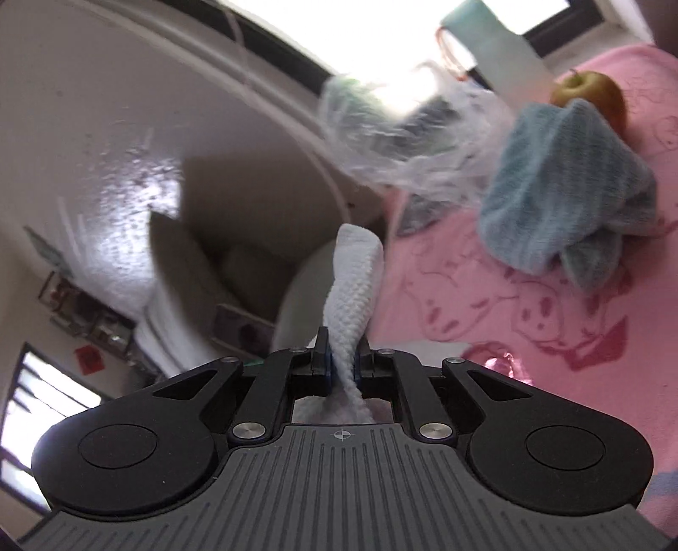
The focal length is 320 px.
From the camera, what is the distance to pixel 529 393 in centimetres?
6.7

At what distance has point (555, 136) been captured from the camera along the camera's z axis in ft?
0.494

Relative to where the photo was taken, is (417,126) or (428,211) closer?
(417,126)

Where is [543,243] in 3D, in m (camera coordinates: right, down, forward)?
(0.134, -0.021, 0.186)

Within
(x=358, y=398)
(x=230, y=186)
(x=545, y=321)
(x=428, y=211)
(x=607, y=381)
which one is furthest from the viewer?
(x=230, y=186)

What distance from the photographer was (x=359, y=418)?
94mm

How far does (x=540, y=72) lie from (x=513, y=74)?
0.113 ft

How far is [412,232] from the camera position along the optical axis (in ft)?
1.256

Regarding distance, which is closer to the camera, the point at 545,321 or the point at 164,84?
the point at 545,321

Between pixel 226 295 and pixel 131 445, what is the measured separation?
0.678 m

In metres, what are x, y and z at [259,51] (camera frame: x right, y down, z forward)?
(-0.155, -0.399, 0.451)

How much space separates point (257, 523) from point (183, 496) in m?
0.015

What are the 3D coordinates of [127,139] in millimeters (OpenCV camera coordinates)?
(-464, -286, 510)

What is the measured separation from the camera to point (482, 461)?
47 mm

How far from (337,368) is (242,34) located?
1.938 feet

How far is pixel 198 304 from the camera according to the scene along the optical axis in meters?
0.672

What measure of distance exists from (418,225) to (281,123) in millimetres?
271

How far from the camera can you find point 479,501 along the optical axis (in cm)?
3.8

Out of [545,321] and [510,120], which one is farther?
[510,120]

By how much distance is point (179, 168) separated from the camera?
557 mm

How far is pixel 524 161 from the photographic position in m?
0.196

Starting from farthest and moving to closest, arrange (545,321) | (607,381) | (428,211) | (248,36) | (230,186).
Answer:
(230,186) → (248,36) → (428,211) → (545,321) → (607,381)

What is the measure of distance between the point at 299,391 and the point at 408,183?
242 millimetres
